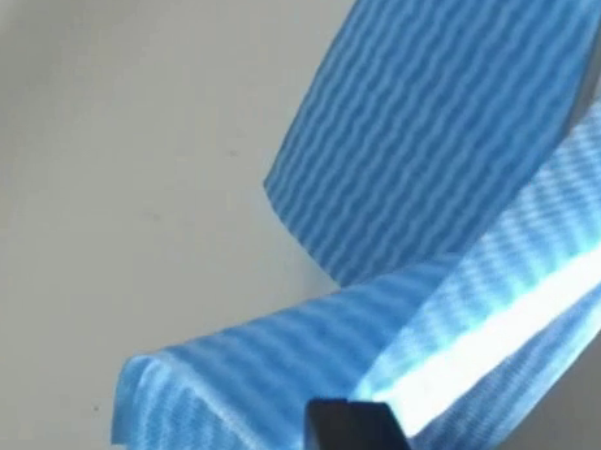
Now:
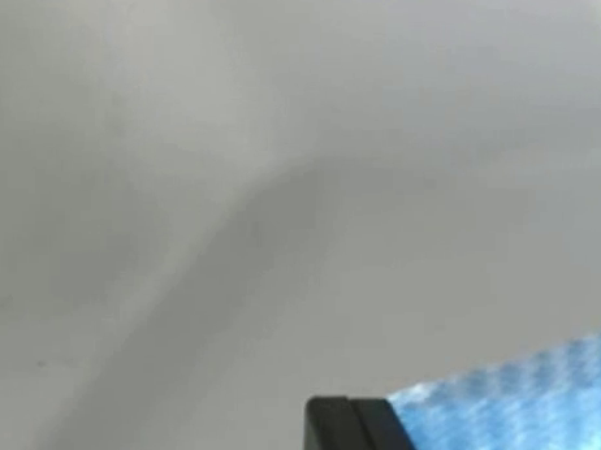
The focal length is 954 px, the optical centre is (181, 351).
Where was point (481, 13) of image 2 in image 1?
out of view
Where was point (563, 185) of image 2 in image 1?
out of view
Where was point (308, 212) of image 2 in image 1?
out of view
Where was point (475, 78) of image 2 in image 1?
out of view
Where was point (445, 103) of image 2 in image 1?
out of view
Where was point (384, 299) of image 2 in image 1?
[198, 60]
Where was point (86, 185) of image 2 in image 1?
out of view
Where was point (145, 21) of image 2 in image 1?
out of view
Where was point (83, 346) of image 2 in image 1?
out of view
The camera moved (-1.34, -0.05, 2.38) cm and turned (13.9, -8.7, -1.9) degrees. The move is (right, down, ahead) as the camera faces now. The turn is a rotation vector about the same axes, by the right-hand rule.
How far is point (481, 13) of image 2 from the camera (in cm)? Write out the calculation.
Same point in image 1: out of view, so can't triangulate
Estimated depth ≈ 42.1 cm
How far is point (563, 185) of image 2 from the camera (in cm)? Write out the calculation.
Same point in image 1: out of view, so can't triangulate
Estimated depth ≈ 45.5 cm
